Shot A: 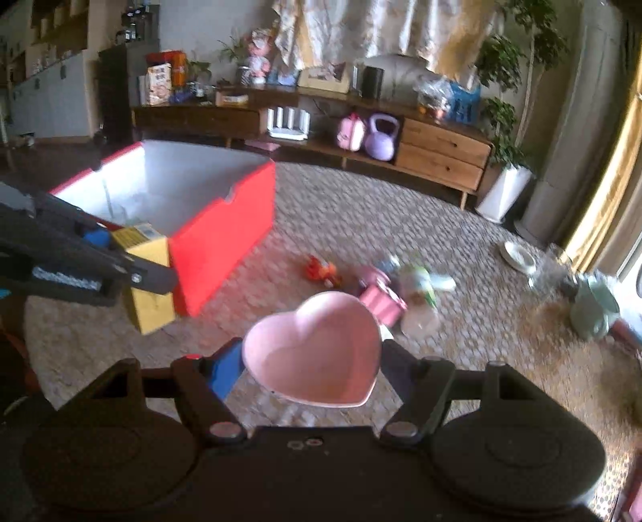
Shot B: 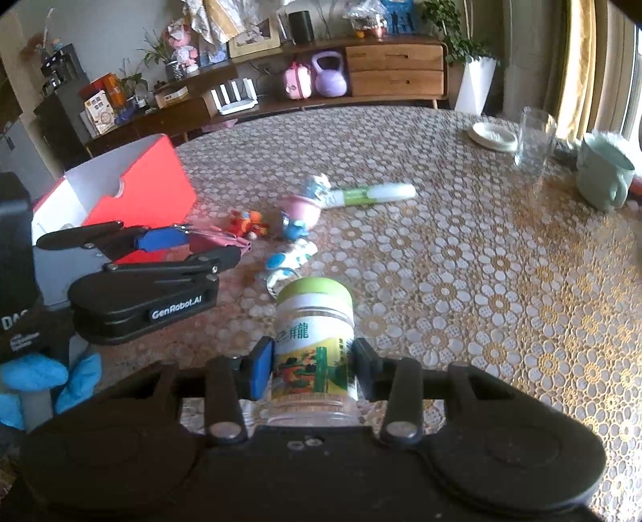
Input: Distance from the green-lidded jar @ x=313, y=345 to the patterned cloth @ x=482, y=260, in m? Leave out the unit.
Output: 0.194
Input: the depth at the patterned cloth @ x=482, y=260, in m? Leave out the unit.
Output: 0.239
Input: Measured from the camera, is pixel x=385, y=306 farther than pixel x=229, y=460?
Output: yes
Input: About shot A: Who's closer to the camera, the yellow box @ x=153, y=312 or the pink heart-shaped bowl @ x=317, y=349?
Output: pink heart-shaped bowl
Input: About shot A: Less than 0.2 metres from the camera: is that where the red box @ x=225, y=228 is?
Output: no
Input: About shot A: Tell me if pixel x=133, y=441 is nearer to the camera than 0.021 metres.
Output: no
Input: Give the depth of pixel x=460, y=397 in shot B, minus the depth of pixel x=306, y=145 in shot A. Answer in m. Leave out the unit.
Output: -1.613
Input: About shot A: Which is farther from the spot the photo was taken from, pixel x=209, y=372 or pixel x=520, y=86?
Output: pixel x=520, y=86
